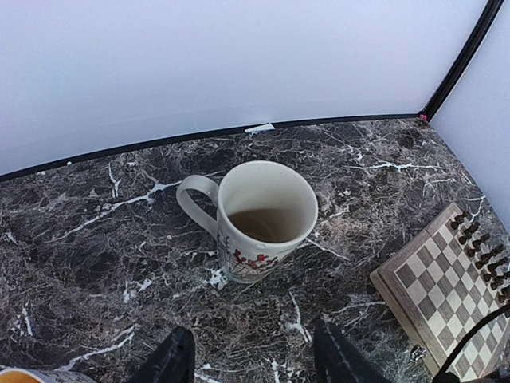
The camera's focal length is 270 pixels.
Is the chessboard located at (433, 285) leftward or rightward of the gripper?
=> Right
In order to align with the white mug located at (264, 203), should the arm translate left or right?
=> Right
How far must the jaws travel forward to reach the level of the chessboard located at (433, 285)? Round it.
=> 19 cm
